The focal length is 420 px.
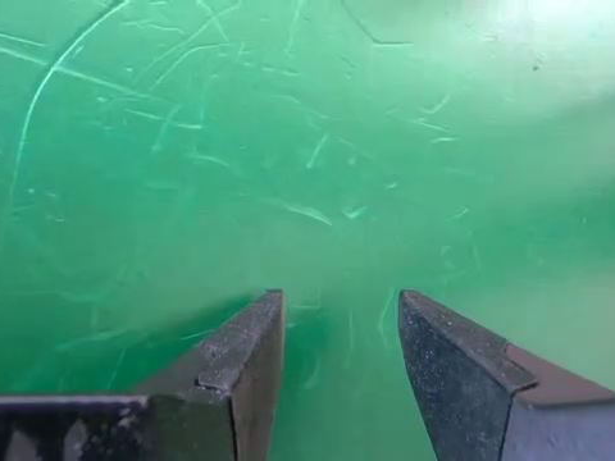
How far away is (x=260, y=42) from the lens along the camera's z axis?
5.32 inches

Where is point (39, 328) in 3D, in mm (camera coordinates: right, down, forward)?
(-58, 21, 88)

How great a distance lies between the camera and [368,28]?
163mm

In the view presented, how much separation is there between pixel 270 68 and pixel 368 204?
0.181 ft

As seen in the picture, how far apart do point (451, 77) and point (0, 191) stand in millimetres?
172

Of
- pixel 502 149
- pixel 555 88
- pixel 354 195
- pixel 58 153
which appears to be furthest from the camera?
pixel 555 88

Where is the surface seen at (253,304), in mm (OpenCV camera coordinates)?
(-12, 17, 94)

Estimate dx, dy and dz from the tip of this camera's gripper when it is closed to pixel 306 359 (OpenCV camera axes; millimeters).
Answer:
(-10, 16, 9)

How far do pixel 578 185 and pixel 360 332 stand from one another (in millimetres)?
168

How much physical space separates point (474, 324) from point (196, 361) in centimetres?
5.4

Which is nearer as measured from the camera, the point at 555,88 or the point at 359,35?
the point at 359,35

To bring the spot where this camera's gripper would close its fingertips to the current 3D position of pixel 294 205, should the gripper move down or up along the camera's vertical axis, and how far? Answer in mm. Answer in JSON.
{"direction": "up", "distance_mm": 28}

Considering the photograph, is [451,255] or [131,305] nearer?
[131,305]

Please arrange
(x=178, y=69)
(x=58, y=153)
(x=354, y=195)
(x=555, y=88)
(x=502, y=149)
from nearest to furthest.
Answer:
(x=58, y=153)
(x=178, y=69)
(x=354, y=195)
(x=502, y=149)
(x=555, y=88)

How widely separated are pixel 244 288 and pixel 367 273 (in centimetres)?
4.3

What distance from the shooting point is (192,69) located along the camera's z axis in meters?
0.121

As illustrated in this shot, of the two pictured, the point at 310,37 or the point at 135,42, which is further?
the point at 310,37

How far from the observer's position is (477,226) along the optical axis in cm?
17.0

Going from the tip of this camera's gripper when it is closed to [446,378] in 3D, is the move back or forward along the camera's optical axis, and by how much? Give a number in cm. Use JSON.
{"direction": "back", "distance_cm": 3.3}

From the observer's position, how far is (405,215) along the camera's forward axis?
150 millimetres

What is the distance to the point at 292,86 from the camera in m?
0.138

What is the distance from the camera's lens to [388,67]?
0.164 metres

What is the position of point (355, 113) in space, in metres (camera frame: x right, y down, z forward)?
(0.017, -0.042, 0.150)

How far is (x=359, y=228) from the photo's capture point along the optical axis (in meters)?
0.138

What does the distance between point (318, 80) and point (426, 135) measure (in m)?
0.051

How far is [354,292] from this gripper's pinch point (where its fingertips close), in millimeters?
23

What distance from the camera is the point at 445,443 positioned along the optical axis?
78mm
